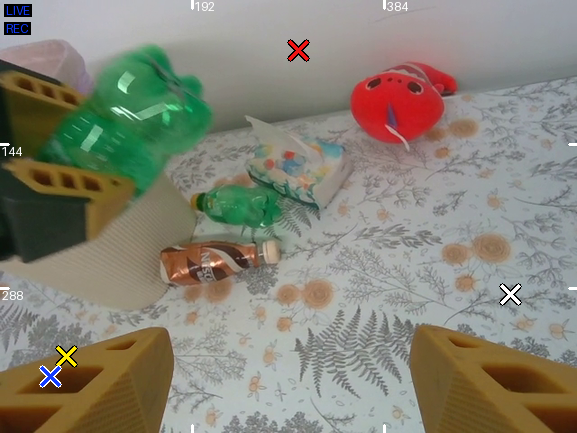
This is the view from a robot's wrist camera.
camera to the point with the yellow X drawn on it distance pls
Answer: Around 7.4cm
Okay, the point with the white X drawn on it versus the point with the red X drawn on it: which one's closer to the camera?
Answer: The point with the white X drawn on it
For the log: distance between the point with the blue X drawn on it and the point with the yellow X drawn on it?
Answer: Around 0.5cm
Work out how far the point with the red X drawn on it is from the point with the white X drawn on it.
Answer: Around 47.0cm
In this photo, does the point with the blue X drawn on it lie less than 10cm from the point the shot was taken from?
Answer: Yes
